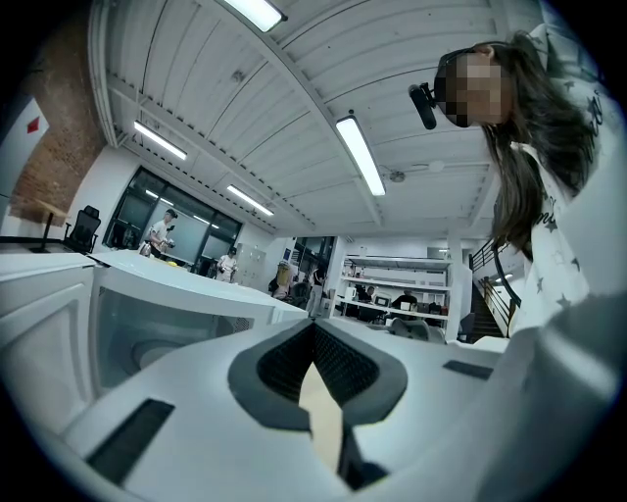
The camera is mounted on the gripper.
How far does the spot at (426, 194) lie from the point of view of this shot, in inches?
89.3 inches

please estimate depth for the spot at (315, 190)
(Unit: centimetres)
307.6 centimetres

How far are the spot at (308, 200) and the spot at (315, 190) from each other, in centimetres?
46.0 centimetres

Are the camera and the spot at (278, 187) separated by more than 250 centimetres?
yes

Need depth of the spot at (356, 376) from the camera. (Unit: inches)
2.4 inches

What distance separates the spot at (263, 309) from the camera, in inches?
12.8 inches

